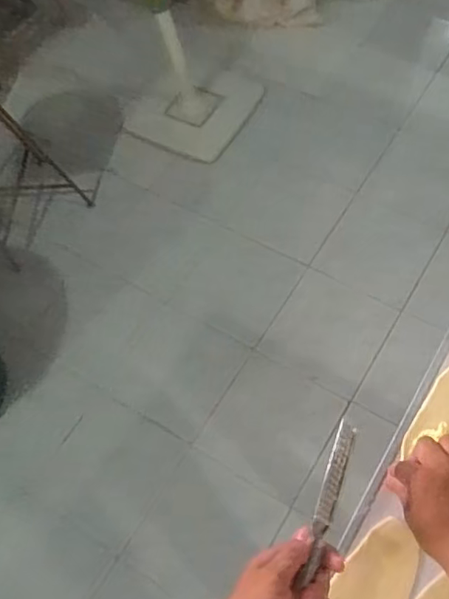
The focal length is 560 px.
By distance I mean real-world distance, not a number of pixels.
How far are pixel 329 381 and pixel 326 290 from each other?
0.907ft

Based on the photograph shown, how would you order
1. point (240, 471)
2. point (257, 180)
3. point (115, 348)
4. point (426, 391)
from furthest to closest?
point (257, 180) → point (115, 348) → point (240, 471) → point (426, 391)

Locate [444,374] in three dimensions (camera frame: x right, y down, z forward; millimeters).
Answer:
(264, 89, 630)

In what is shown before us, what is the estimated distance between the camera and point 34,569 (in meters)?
1.460

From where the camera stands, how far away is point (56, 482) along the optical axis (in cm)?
155.0

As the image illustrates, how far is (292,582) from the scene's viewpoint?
487 millimetres

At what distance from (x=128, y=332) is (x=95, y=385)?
171 mm

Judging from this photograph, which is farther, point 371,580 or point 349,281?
point 349,281

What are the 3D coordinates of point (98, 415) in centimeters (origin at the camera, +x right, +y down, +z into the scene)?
(-32.3, 31.6, 158.8)

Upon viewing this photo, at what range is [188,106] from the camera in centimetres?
205.7

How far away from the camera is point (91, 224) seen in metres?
1.893

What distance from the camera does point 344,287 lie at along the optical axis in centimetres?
161.7

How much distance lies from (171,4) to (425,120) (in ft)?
3.549

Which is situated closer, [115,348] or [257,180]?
[115,348]

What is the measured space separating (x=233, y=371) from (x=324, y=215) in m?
0.577

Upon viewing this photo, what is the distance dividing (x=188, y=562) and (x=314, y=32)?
1771mm

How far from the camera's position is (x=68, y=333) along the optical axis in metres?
1.733

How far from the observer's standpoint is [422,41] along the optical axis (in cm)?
194.6

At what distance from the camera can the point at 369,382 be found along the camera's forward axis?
1.474 meters

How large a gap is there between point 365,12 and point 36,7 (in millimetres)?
1314

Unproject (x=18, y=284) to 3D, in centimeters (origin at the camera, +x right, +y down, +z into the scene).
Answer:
(-59.8, -4.2, 181.6)

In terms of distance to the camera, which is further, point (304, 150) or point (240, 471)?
point (304, 150)

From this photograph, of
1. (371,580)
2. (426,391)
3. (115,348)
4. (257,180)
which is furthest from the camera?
(257,180)
